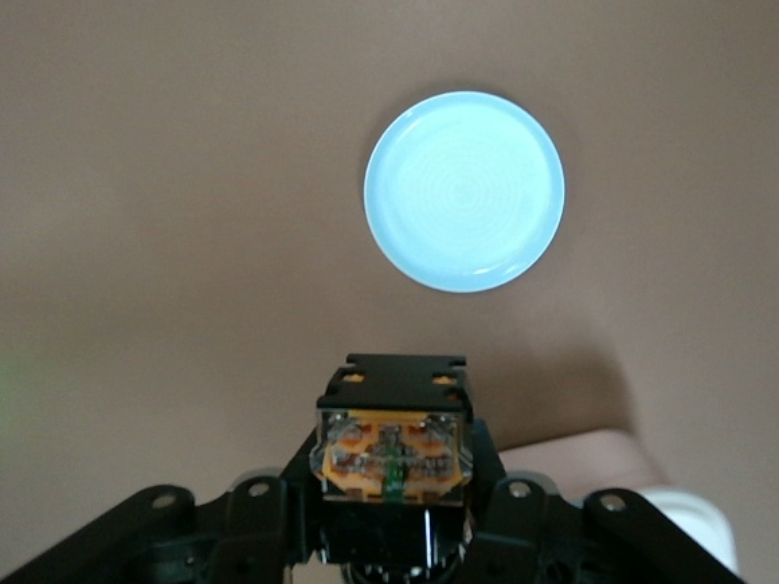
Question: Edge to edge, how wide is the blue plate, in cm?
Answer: 18.7 centimeters

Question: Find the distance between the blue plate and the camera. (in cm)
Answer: 49.7 centimeters

